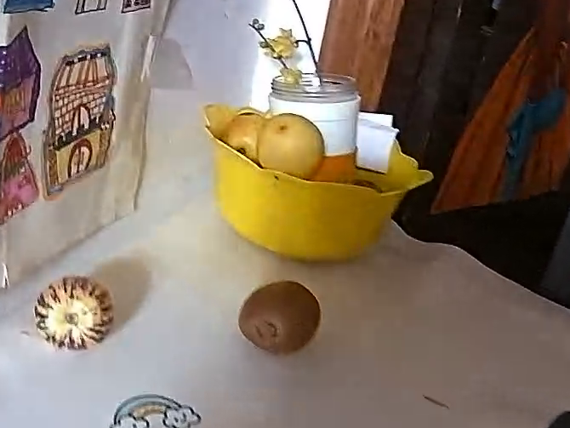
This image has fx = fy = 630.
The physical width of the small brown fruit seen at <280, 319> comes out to 0.054 meters.
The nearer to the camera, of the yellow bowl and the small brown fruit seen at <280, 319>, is the small brown fruit.
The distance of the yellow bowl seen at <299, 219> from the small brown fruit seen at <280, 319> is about 0.129 meters.
